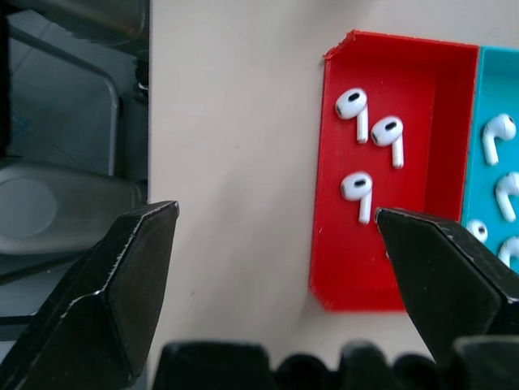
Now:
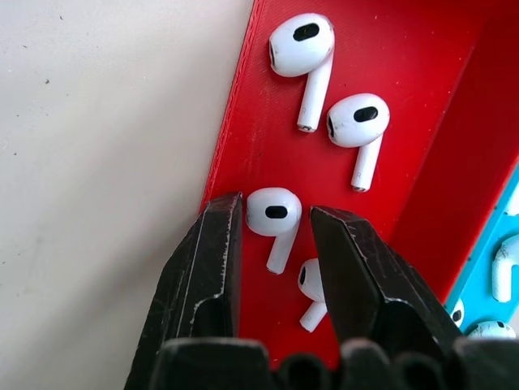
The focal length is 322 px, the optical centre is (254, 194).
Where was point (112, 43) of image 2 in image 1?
[265, 122]
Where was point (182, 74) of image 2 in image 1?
[298, 128]
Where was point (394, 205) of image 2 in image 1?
[421, 173]
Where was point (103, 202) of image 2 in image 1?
[269, 199]
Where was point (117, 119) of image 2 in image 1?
[271, 156]
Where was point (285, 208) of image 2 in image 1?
[363, 180]
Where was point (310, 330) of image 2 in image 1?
hidden
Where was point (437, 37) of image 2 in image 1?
[416, 83]
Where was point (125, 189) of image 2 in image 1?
[279, 190]
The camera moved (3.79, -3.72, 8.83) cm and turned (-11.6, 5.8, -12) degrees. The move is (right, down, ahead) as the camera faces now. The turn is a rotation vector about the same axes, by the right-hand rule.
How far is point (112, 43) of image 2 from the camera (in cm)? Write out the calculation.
In image 1: (265, 122)
Lens distortion: small
Corrected for the turn = (265, 122) rotated by (11.6, -5.8, 12) degrees = (255, 51)
Disparity in x = 255 - 112 = 143 px
Pixels from centre = 255 - 254 = 1 px
Depth = (focal length * move right - pixels from centre * move ahead) / disparity = (322 * 3.79 - 1 * 8.83) / 143 = (1220.38 - 8.83) / 143 = 1211.55 / 143 = 8.5 cm
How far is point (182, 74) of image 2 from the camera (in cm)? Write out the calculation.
In image 1: (298, 128)
Lens distortion: small
Corrected for the turn = (298, 128) rotated by (11.6, -5.8, 12) degrees = (287, 66)
Disparity in x = 287 - 182 = 105 px
Pixels from centre = 287 - 254 = 33 px
Depth = (focal length * move right - pixels from centre * move ahead) / disparity = (322 * 3.79 - 33 * 8.83) / 105 = (1220.38 - 291.39) / 105 = 928.99 / 105 = 8.8 cm
